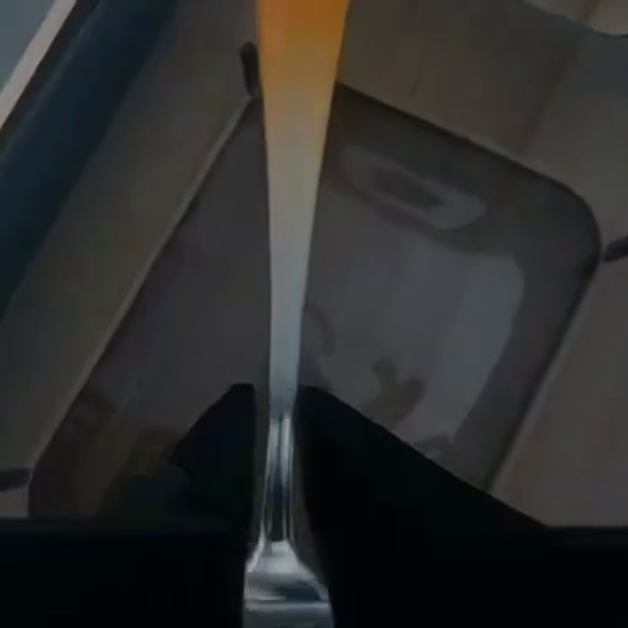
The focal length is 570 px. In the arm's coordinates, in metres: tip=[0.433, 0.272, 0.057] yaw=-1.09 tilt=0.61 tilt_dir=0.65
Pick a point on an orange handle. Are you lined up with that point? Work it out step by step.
Orange handle: pixel (299, 37)
Going straight down, the gripper lands at: (292, 433)
Error right in the image ≈ 0.005 m
Error up in the image ≈ 0.096 m
Image right, in the arm's axes = (cos(yaw), sin(yaw)) = (cos(-1.09), sin(-1.09)) = (0.462, -0.887)
Image up, in the arm's axes = (-sin(yaw), cos(yaw)) = (0.887, 0.462)
Move = error right * image right + error up * image up = 0.005 * (0.462, -0.887) + 0.096 * (0.887, 0.462) = (0.087, 0.040) m
New position = tip + move = (0.433, 0.272) + (0.087, 0.040) = (0.520, 0.312) m
Distance to move = sqrt(0.087^2 + 0.040^2) = 0.096 m
Lined up (within 0.02 m)? 0.096 >= 0.02, so no
